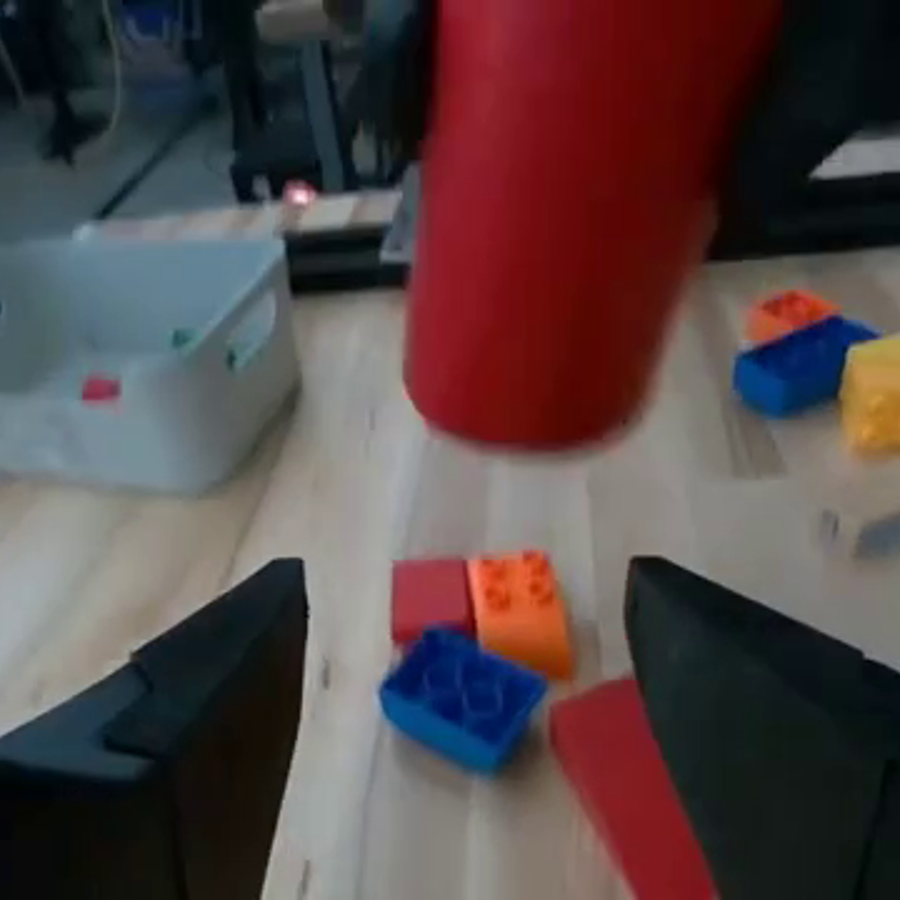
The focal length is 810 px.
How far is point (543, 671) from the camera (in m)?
0.287
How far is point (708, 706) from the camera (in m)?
0.083
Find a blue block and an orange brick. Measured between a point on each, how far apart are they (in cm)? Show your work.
Blue block: at (458, 696), depth ≈ 26.7 cm
Orange brick: at (518, 608), depth ≈ 29.3 cm
Difference across the image ≈ 3.4 cm
Depth difference = 29.3 - 26.7 = 2.6 cm
Distance = √(difference across the image² + depth difference²) = √(3.4² + 2.6²) = 4.3 cm
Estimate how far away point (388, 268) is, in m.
0.557
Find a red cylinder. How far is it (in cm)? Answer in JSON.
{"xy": [591, 88], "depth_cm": 7.0}
